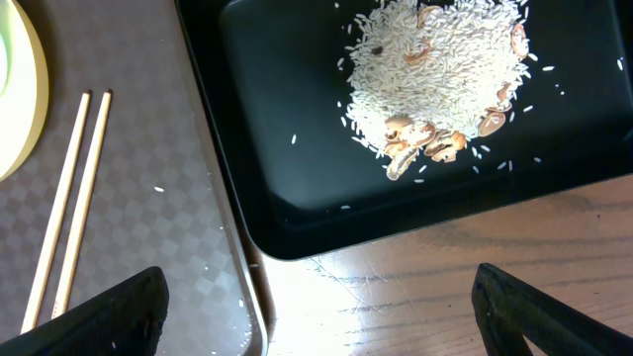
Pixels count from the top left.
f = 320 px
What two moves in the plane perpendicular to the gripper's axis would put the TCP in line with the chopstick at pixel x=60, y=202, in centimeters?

Move the gripper 19.7 cm left and 4.9 cm down.

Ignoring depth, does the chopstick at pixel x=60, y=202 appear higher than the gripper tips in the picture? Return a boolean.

True.

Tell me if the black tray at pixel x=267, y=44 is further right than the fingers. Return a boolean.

False

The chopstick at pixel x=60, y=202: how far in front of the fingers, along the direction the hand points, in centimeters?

About 14.3 cm, forward only.

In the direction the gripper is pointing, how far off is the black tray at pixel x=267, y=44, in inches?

I'd say 6.7 in.

